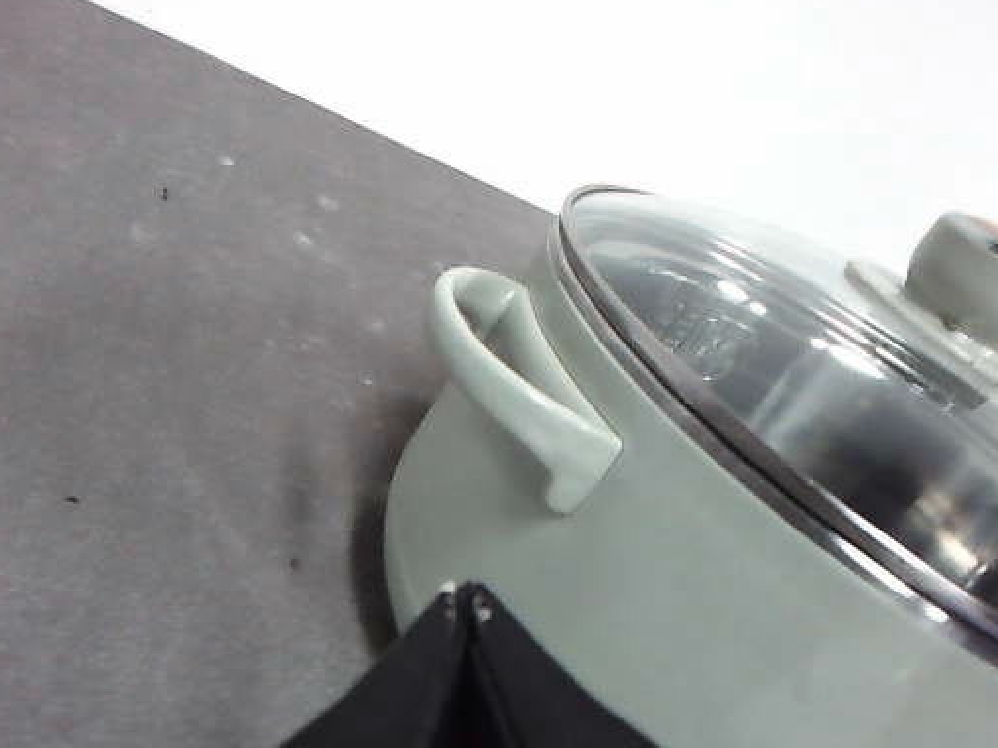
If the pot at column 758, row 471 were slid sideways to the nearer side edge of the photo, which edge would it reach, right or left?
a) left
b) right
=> b
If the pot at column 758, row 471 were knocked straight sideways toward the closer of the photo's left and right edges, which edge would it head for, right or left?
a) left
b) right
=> b
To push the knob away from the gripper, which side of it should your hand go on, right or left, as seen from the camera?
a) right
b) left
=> b
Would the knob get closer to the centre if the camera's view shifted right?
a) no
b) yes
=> b
